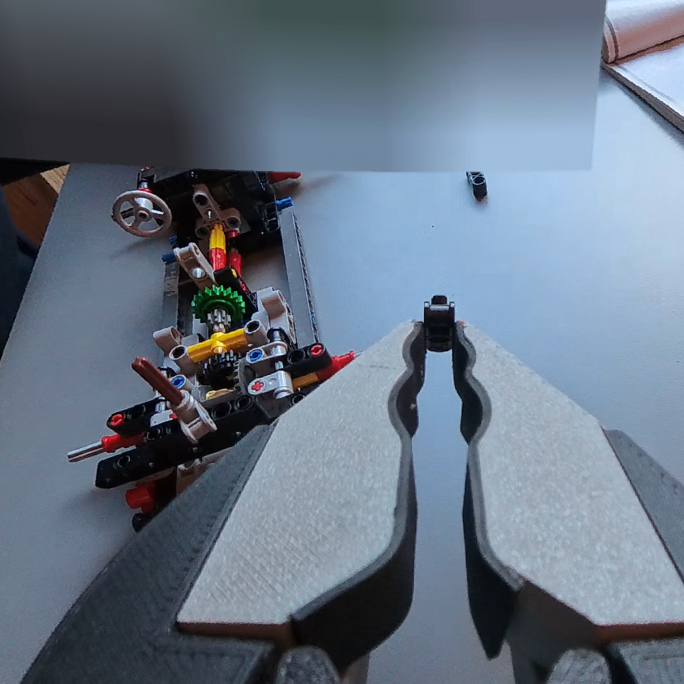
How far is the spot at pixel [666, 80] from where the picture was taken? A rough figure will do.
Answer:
About 29cm.
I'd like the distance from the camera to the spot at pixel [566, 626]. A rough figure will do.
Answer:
Roughly 6cm from the viewpoint.
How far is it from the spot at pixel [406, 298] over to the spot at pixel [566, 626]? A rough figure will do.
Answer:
Roughly 20cm in a straight line.
